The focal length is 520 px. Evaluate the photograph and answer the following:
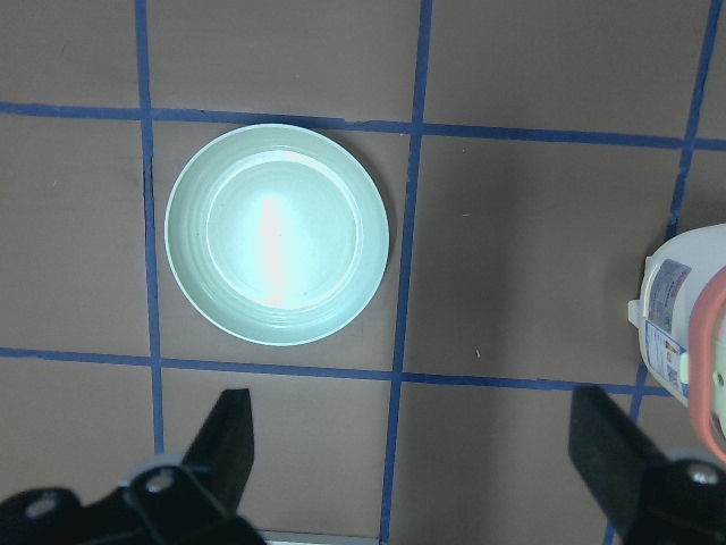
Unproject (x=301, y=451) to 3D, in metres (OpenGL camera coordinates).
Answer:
(-0.068, -0.182, -0.532)

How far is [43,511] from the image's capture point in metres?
0.093

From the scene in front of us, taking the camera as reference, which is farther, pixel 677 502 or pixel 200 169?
pixel 200 169

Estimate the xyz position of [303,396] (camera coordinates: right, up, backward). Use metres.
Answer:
(-0.064, -0.124, -0.521)

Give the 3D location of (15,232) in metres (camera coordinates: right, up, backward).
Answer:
(-0.335, 0.037, -0.496)

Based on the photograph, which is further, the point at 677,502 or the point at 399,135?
the point at 399,135

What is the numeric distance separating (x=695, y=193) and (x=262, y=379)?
442 mm

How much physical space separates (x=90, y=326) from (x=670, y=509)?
0.528 meters

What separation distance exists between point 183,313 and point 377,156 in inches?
9.42

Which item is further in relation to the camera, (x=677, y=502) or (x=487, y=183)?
(x=487, y=183)

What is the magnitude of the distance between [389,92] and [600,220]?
225 mm

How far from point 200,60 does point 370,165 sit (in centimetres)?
17.6

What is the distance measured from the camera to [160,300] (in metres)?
0.505

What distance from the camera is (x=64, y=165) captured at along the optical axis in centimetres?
48.4

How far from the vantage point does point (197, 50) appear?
0.463m

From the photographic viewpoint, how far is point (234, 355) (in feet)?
1.688

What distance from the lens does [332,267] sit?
492mm

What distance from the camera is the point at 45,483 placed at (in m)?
0.546

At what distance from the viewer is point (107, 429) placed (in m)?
0.532

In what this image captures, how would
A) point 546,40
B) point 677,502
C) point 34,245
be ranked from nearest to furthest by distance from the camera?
point 677,502, point 546,40, point 34,245

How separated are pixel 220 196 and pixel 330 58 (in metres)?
0.158

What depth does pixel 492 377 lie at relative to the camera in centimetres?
51.2

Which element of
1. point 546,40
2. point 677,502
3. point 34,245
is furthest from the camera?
point 34,245
